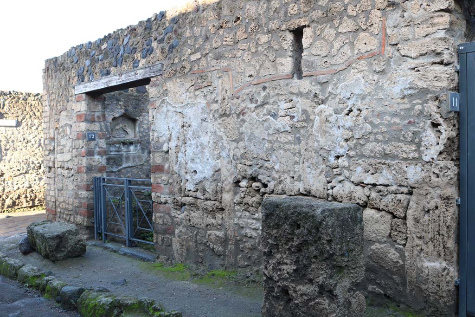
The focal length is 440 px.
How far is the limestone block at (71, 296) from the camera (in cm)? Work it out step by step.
Endpoints: (76, 286), (65, 308)
Real size ~ 23.0 cm
Apparent size = sqrt((76 - 65)**2 + (308 - 286)**2) = 25 px
Distance = focal length * real size / apparent size = 440 * 23.0 / 25 = 404.8 cm
